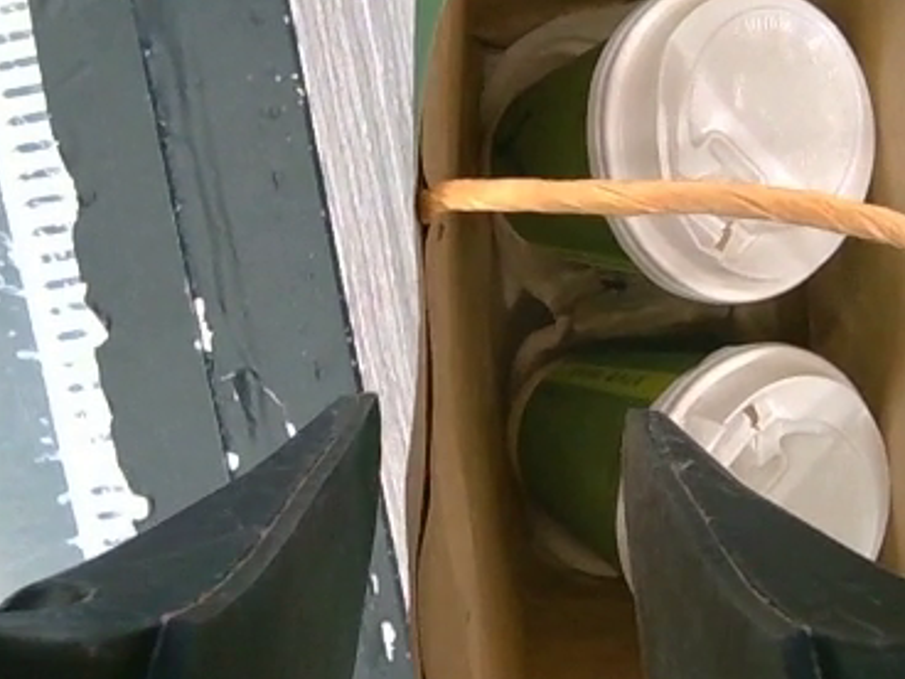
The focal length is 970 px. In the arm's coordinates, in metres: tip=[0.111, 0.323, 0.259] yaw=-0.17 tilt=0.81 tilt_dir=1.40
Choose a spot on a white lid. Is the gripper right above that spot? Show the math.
White lid: pixel (775, 412)
Spot straight below the gripper: (502, 325)
Gap right in the picture ≈ 0.075 m
Gap up in the picture ≈ -0.015 m
Picture right, in the arm's axes = (cos(yaw), sin(yaw)) = (cos(-0.17), sin(-0.17)) = (0.986, -0.169)
Picture up, in the arm's axes = (-sin(yaw), cos(yaw)) = (0.169, 0.986)
Move = gap right * picture right + gap up * picture up = 0.075 * (0.986, -0.169) + (-0.015) * (0.169, 0.986) = (0.071, -0.027) m
Goal = tip + move = (0.111, 0.323) + (0.071, -0.027) = (0.182, 0.296) m
Length of the move = sqrt(0.071^2 + (-0.027)^2) = 0.076 m
Lined up (within 0.02 m)? 0.076 >= 0.02, so no
